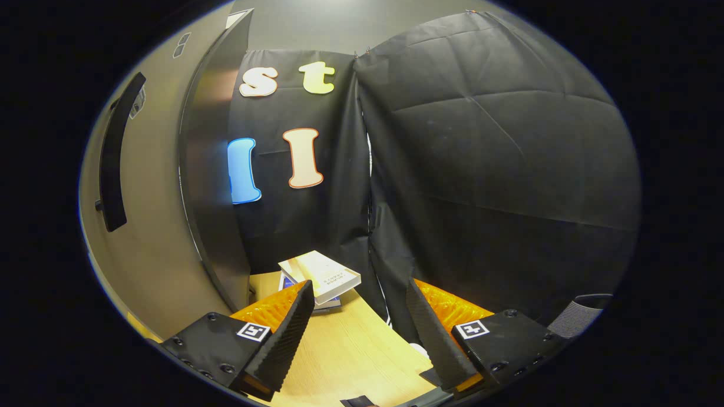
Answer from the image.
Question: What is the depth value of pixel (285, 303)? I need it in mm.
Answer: 98 mm

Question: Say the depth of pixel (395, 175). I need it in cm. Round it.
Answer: 77 cm

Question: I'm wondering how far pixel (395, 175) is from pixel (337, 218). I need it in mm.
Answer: 372 mm

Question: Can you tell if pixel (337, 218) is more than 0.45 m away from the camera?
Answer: yes

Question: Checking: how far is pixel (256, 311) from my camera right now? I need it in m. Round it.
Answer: 0.08 m

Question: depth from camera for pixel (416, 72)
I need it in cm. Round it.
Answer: 53 cm

